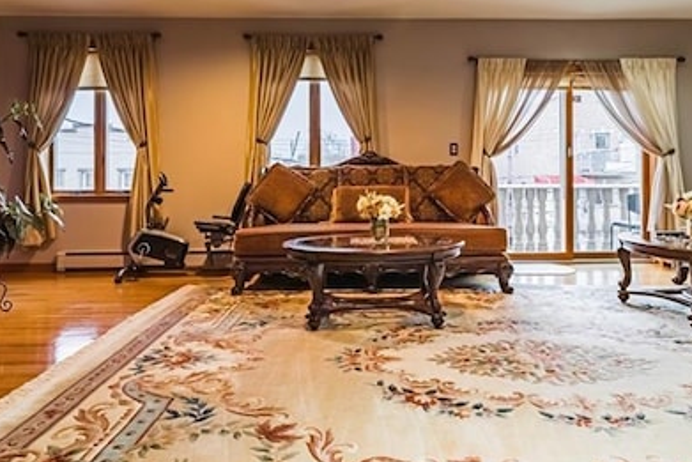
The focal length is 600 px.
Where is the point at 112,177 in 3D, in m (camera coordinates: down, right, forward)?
(-0.57, -2.48, 6.35)

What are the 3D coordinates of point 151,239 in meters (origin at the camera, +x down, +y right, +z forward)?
(0.08, -1.86, 5.76)

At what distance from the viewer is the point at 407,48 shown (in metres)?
6.38

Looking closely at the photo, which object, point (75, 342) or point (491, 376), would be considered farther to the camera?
point (75, 342)

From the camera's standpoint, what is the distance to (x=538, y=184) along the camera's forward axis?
22.4ft

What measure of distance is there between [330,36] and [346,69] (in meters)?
0.39

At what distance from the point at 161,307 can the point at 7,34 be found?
12.3 ft

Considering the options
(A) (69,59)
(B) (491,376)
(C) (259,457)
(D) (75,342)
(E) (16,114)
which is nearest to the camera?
(C) (259,457)

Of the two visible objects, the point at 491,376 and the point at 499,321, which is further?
the point at 499,321

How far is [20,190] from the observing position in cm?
618

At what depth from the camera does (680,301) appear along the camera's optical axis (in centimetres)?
403

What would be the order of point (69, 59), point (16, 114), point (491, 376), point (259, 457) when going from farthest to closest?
point (69, 59)
point (16, 114)
point (491, 376)
point (259, 457)

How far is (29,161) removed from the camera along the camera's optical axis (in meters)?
6.10

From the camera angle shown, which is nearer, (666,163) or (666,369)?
(666,369)

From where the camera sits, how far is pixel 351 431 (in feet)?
7.55

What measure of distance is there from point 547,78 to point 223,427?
550cm

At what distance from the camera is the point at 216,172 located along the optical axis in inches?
250

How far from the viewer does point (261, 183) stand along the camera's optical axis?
5438 mm

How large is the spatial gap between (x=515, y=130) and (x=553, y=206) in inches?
39.2

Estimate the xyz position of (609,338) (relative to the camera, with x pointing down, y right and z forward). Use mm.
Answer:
(607, 1497, 3507)

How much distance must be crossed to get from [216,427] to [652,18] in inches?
252

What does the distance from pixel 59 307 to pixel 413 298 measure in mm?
2664

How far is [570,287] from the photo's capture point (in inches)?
200
